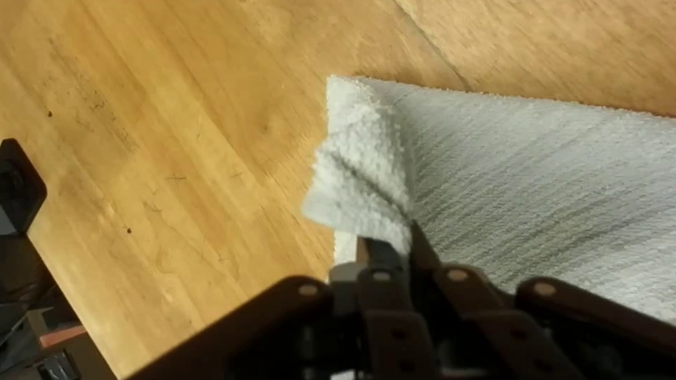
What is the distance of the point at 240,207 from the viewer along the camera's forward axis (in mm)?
385

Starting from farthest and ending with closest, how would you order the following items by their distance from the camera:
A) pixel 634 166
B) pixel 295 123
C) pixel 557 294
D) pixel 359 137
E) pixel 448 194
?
1. pixel 295 123
2. pixel 448 194
3. pixel 634 166
4. pixel 359 137
5. pixel 557 294

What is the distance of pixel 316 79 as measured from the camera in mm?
328

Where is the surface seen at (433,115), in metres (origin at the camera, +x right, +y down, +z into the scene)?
(0.051, -0.040, 0.284)

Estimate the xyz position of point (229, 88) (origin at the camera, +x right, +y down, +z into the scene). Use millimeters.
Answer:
(-76, -71, 363)

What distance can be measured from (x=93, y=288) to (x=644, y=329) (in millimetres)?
503

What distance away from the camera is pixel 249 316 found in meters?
0.108

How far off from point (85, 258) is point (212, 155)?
0.699 feet

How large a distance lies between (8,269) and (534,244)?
2.031 m

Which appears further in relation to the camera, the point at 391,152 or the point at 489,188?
the point at 489,188

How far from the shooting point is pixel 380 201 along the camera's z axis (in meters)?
0.187

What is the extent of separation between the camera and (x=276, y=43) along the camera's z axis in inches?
13.22

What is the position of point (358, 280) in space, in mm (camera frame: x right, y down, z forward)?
(5, 22, 128)

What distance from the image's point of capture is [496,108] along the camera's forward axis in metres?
0.270

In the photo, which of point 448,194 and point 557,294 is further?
point 448,194

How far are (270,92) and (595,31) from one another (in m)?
0.190

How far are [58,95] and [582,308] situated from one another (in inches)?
19.13

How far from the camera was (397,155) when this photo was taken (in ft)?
0.631

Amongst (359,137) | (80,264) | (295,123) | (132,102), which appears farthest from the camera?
(80,264)

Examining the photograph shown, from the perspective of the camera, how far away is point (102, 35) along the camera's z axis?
422mm

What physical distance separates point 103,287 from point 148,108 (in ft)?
0.654

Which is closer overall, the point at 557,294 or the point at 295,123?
the point at 557,294

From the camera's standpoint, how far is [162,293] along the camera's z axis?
1.487ft
